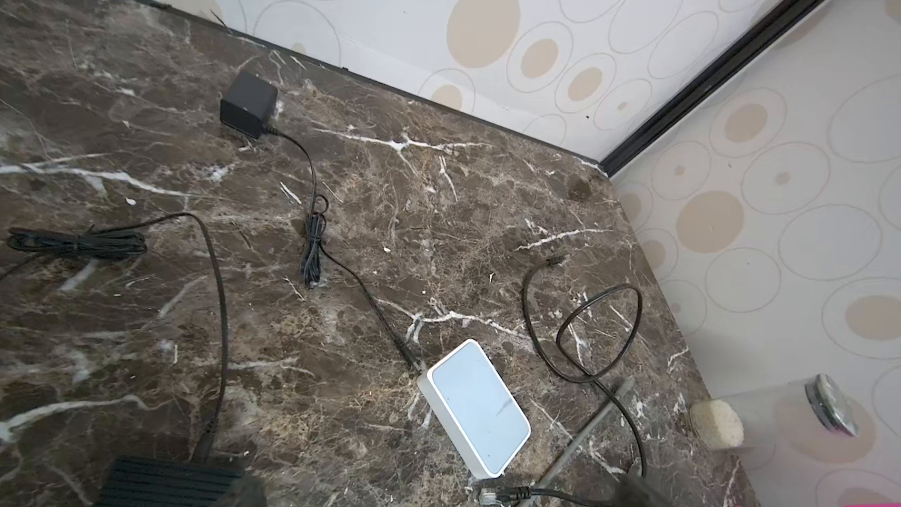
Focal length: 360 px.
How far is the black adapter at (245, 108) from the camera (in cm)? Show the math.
Physical size ≈ 5.4 cm
Endpoints: (236, 130), (260, 78)
Size in pixels = √((260 - 236)² + (130 - 78)²) = 57 px
Depth = focal length · physical size / size in pixels = 360 · 5.4 / 57 = 34.1 cm
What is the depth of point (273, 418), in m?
0.257
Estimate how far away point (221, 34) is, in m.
0.378
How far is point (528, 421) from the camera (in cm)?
37.2
